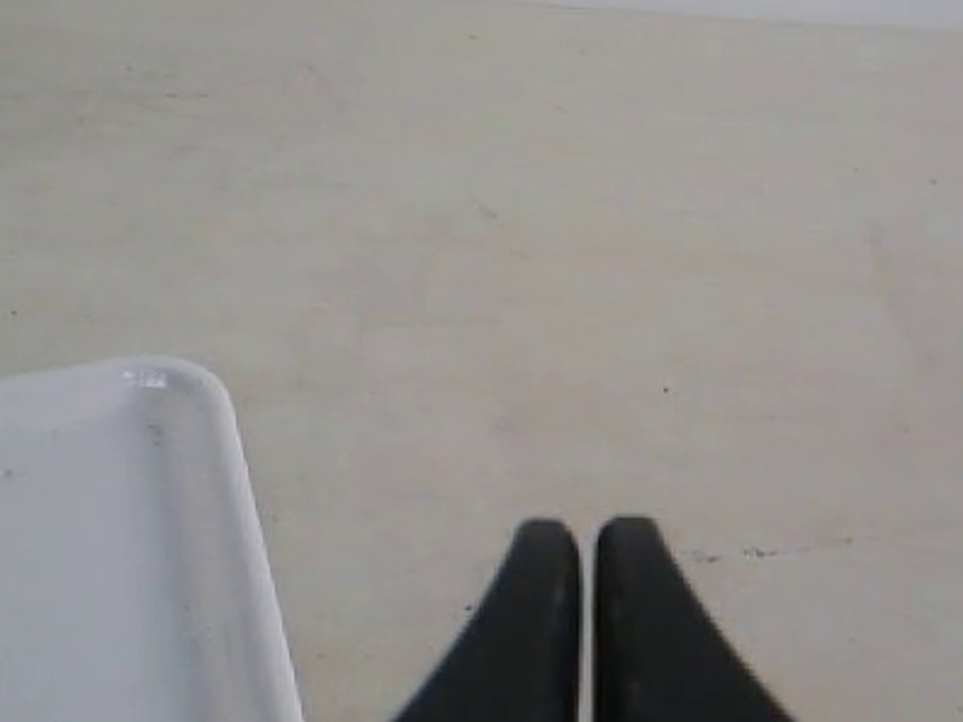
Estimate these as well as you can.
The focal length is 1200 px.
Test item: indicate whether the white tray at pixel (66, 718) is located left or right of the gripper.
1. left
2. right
1. left
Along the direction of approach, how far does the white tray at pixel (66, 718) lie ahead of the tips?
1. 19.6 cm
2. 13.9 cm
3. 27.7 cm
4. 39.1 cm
2. 13.9 cm
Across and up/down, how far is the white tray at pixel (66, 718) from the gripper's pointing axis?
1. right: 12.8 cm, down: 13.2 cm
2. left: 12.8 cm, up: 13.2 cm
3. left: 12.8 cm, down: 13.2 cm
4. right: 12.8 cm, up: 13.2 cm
3. left: 12.8 cm, down: 13.2 cm
